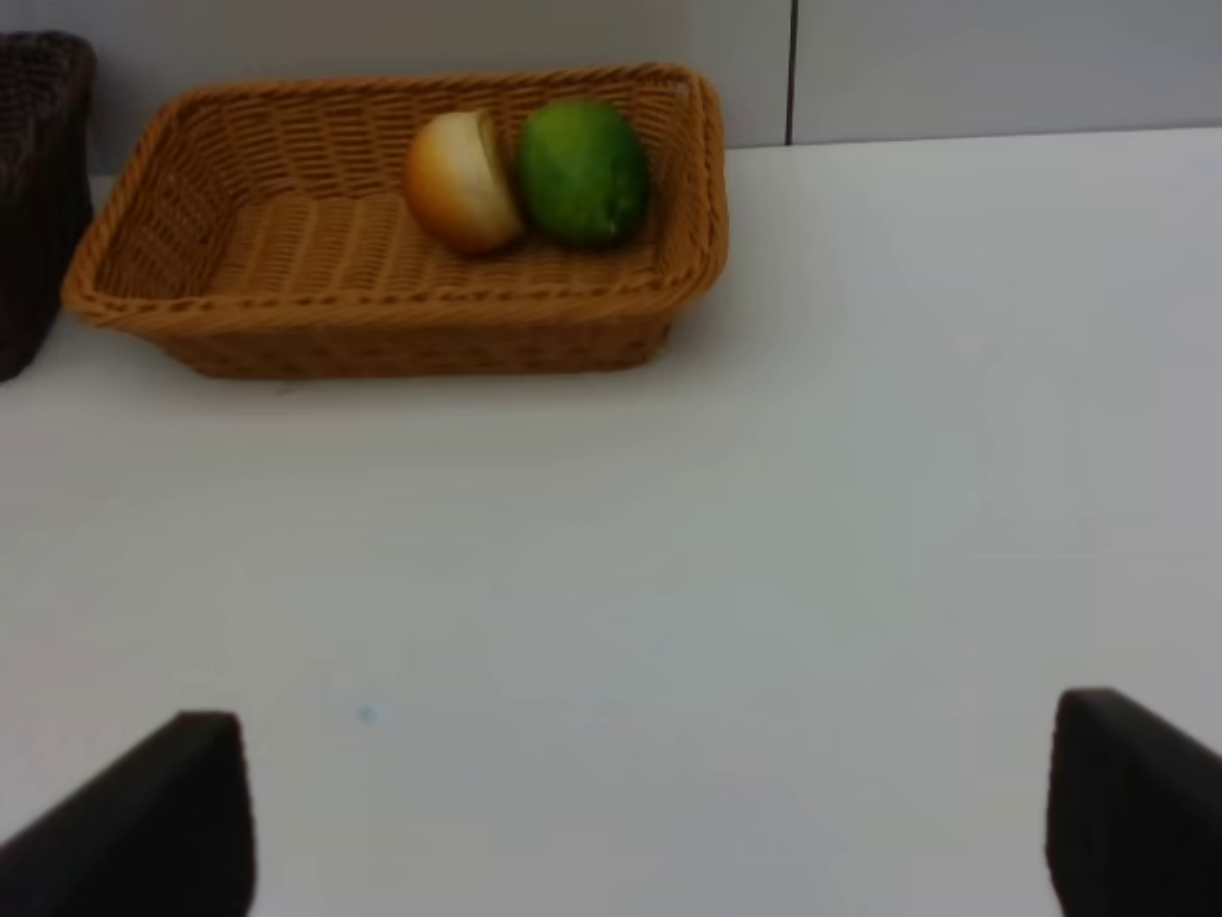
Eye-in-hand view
<question>Identify the smaller object in real life: the green fruit at [583, 163] or the tan basket at [256, 247].</question>
<answer>The green fruit</answer>
<question>To end up at the green fruit at [583, 163], should the dark basket at [44, 65] be nudged left or right?</question>
<answer>Right</answer>
<question>Which vertical direction in the frame gets the dark basket at [44, 65] over to the tan basket at [256, 247]?</question>
<answer>Down</answer>
<question>Considering the location of the tan basket at [256, 247], what displacement along the camera's left/right, up/down and forward/back would the green fruit at [583, 163] need to reach it?</question>
<answer>Left 17 cm; down 3 cm; forward 6 cm</answer>
